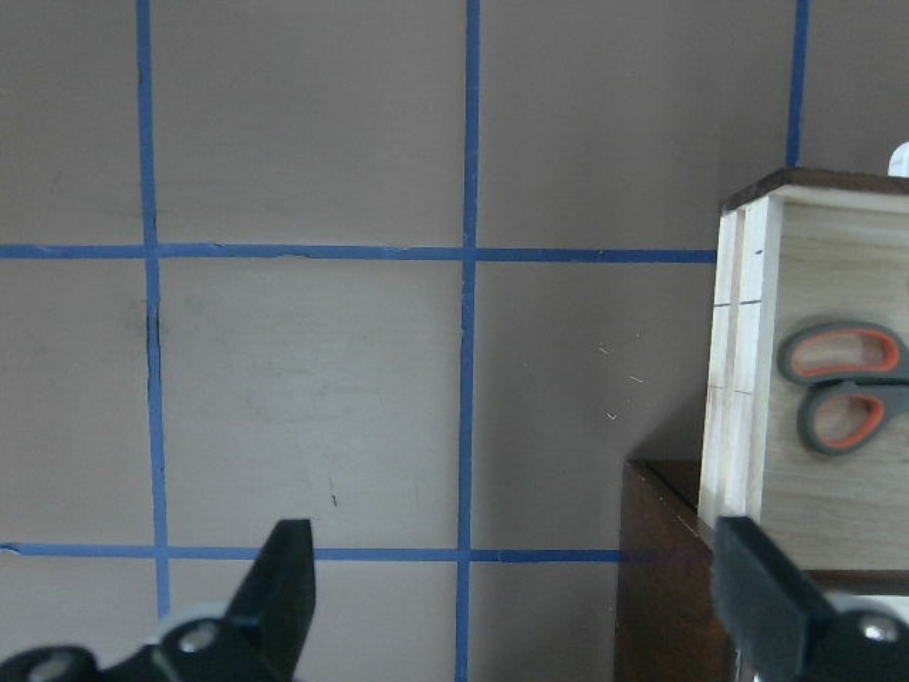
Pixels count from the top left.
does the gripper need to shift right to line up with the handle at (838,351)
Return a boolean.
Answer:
True
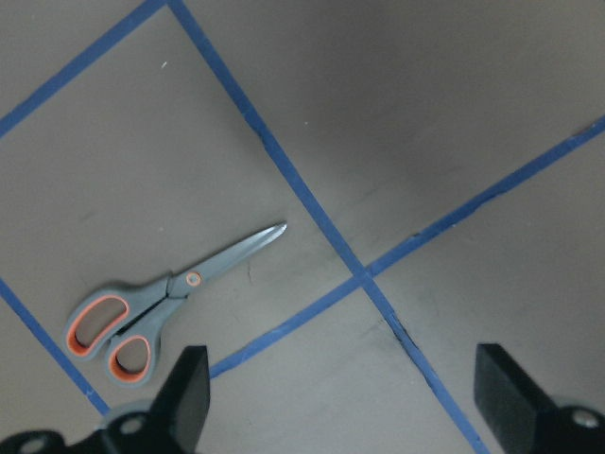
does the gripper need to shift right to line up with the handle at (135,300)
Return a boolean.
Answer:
False
